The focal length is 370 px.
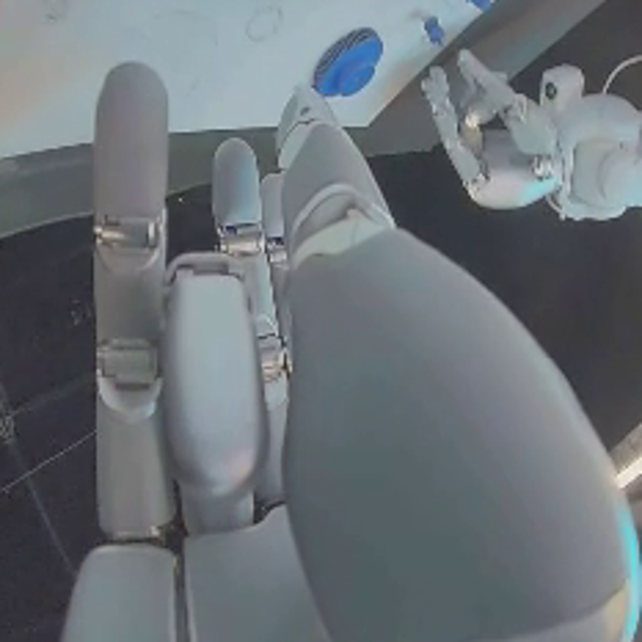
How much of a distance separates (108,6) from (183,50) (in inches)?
2.23

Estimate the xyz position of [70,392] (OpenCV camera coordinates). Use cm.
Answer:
(-49.5, 12.2, 65.5)

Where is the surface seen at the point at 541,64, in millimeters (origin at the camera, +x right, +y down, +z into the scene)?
(439, -413, 590)

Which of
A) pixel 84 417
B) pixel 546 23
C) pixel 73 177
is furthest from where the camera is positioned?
pixel 84 417

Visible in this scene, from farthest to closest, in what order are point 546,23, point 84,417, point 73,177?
point 84,417, point 546,23, point 73,177

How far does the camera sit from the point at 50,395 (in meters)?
0.624

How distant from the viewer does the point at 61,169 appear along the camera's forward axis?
0.681 feet

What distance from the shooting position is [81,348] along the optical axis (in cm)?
68.0

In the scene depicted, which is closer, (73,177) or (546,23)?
(73,177)

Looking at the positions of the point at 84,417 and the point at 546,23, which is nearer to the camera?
the point at 546,23

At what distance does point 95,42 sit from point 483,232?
94.1 cm

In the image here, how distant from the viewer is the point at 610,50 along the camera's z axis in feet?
1.639

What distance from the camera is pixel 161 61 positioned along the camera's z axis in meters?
0.178

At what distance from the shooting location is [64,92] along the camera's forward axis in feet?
0.505

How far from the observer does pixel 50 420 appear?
0.619 metres

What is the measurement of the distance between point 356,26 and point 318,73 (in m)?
0.043

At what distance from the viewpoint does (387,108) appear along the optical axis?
1.445 ft

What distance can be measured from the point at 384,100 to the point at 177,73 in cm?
28.6

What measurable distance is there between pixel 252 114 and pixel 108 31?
0.498 feet

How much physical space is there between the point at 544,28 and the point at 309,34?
490mm

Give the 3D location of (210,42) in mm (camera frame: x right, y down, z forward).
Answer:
(-68, -126, 188)

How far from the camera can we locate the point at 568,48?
54.2 cm
